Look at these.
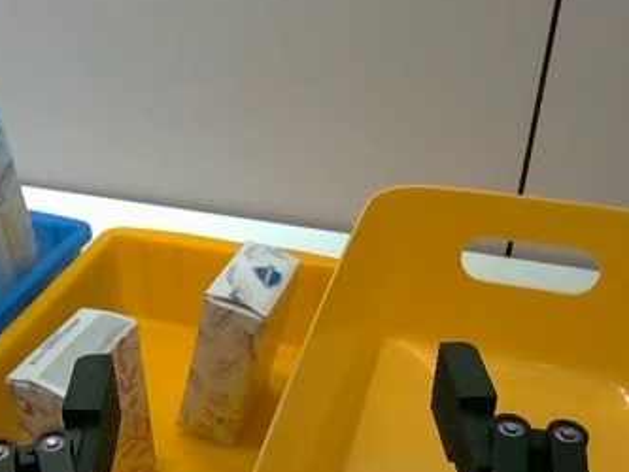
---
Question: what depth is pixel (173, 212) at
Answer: Approximately 70.2 cm.

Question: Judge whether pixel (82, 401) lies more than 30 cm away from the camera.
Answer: no

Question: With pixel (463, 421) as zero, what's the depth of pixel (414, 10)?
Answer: Pixel (414, 10) is farther by 40.1 cm.

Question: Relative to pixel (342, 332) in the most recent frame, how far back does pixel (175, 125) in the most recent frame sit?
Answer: By about 24.7 cm.

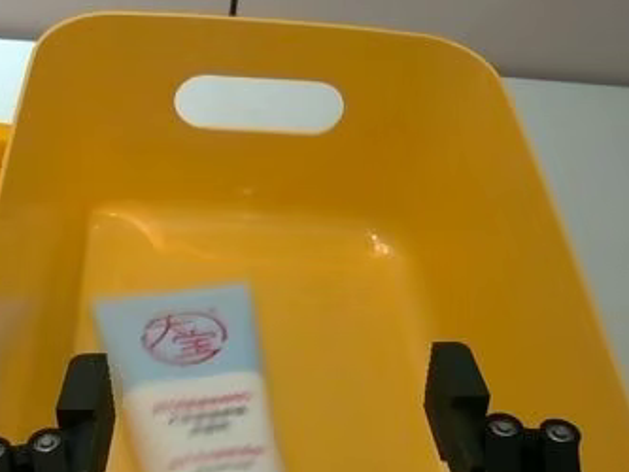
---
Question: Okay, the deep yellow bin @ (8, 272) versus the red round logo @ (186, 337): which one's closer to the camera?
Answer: The deep yellow bin is the nearer one.

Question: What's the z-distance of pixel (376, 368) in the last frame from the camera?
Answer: It's roughly 38.1 cm from the lens.

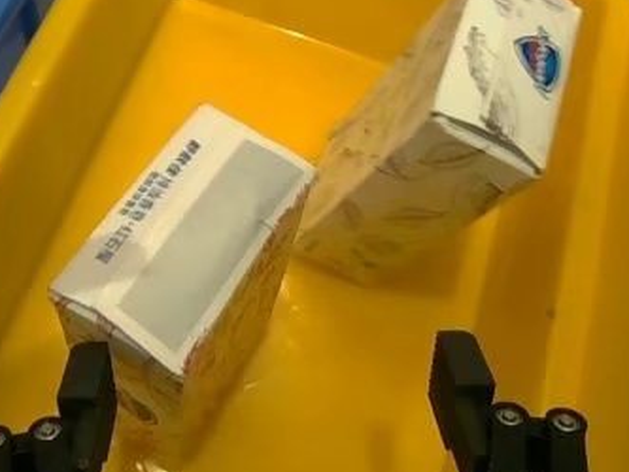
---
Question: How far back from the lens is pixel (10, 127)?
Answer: Approximately 20.7 cm.

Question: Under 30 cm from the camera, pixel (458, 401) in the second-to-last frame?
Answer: yes

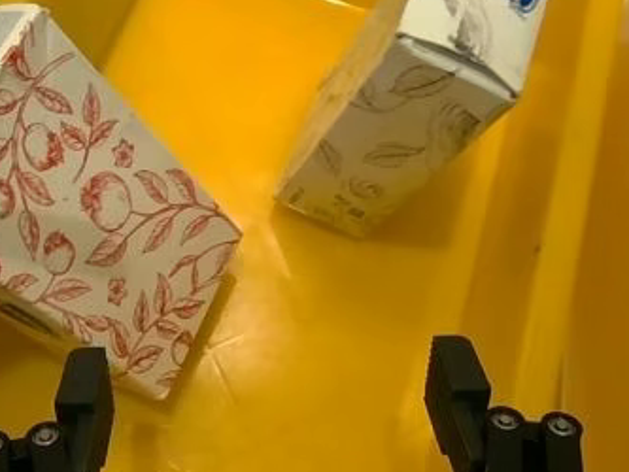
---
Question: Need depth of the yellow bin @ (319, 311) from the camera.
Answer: Around 26.3 cm.

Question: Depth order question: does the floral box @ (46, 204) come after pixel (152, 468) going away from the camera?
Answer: no

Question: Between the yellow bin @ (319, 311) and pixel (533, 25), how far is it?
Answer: Just about 11.7 cm.

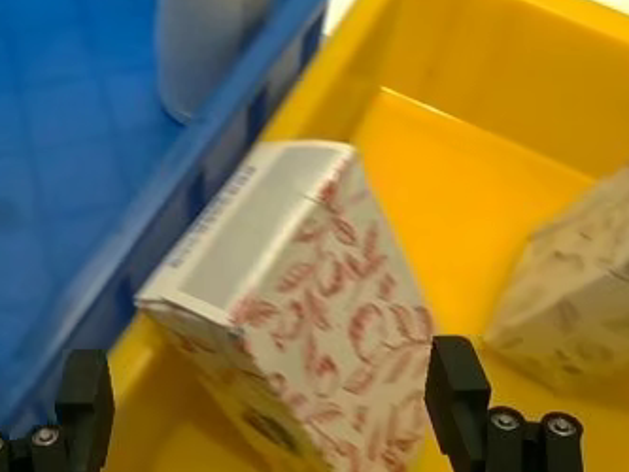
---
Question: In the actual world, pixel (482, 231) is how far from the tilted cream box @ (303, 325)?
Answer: Estimated: 15.0 cm.

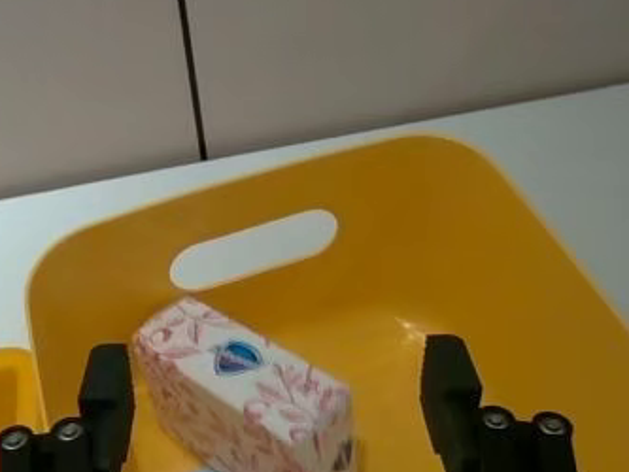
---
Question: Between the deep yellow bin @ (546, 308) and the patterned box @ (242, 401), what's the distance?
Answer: My estimate is 13.3 cm.

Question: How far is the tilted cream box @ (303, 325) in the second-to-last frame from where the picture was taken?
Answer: The tilted cream box @ (303, 325) in the second-to-last frame sits about 18.7 cm away.

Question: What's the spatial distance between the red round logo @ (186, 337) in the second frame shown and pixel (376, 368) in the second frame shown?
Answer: About 10.2 cm apart.

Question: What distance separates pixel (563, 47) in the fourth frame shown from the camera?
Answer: The camera is 25.9 cm from pixel (563, 47) in the fourth frame shown.

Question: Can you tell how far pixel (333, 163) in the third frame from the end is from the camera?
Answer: The camera is 23.3 cm from pixel (333, 163) in the third frame from the end.

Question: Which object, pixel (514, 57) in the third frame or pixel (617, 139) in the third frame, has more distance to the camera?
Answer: I'd go with pixel (617, 139) in the third frame.

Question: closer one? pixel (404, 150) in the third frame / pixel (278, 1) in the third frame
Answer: Looks like pixel (404, 150) in the third frame.

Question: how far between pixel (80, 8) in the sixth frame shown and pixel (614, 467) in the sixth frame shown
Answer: Estimated: 33.2 cm.

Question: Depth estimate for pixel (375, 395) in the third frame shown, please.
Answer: It's about 26.7 cm away.

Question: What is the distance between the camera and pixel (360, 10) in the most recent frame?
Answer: Somewhere near 44.9 cm.

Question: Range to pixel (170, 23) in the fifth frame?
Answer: 27.5 cm from the camera.

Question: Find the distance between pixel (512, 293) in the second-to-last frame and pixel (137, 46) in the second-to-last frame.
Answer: About 20.4 cm, straight-line.

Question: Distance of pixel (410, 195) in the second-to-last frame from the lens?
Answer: Roughly 32.2 cm.

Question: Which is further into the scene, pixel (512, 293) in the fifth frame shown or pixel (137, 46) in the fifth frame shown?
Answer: I think pixel (137, 46) in the fifth frame shown.

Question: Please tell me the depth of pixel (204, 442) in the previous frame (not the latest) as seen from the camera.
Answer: About 25.1 cm.

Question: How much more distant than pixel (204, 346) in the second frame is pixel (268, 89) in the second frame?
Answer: About 16.8 cm further away.

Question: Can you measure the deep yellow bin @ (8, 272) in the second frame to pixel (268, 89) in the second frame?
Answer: About 28.4 cm, straight-line.

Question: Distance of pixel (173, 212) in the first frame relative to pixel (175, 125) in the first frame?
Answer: It comes to 8.4 cm.

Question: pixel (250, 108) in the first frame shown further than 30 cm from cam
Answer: yes

